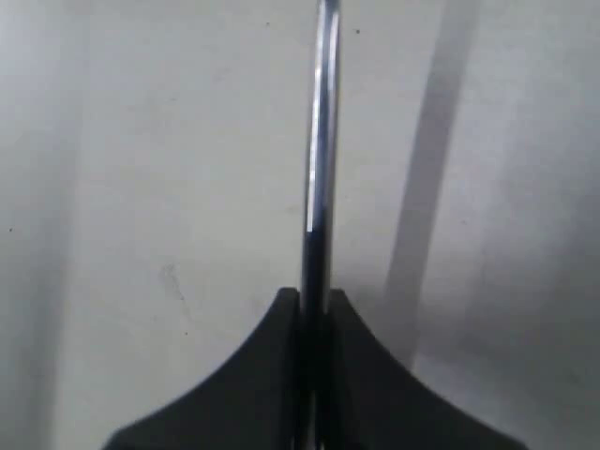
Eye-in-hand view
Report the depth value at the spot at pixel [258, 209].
14.8 cm

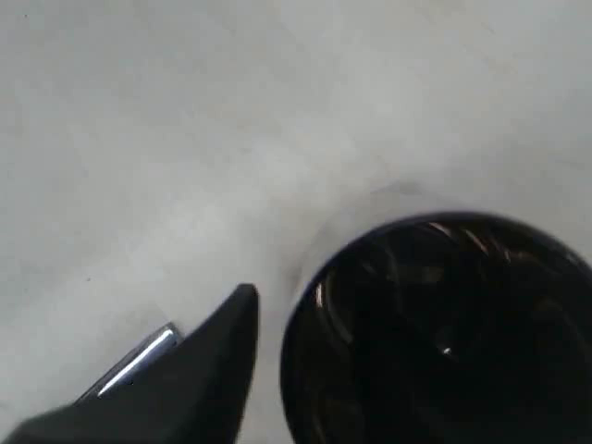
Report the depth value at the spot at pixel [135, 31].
17.5 cm

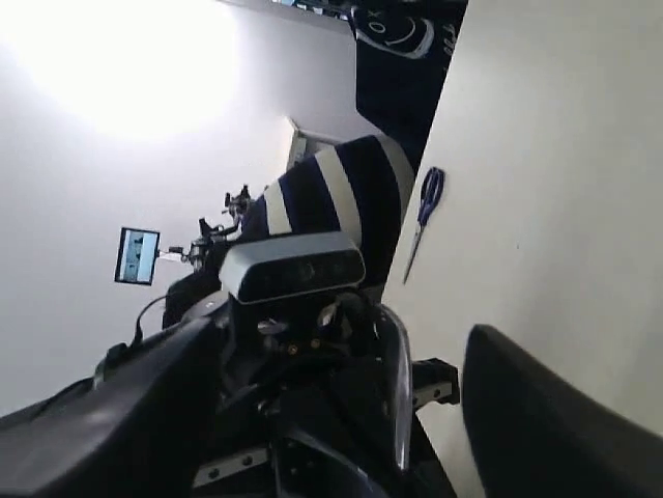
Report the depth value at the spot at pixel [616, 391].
34.0 cm

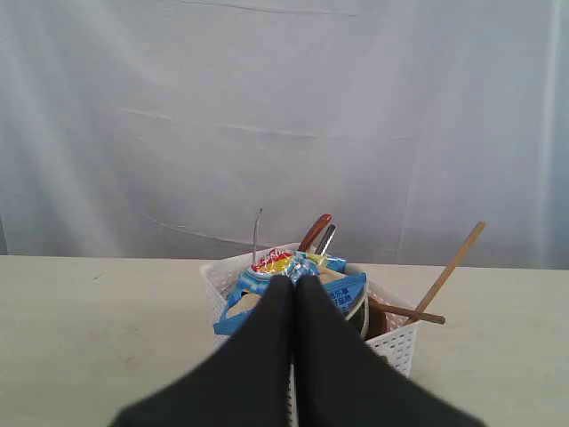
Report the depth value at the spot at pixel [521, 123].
84.4 cm

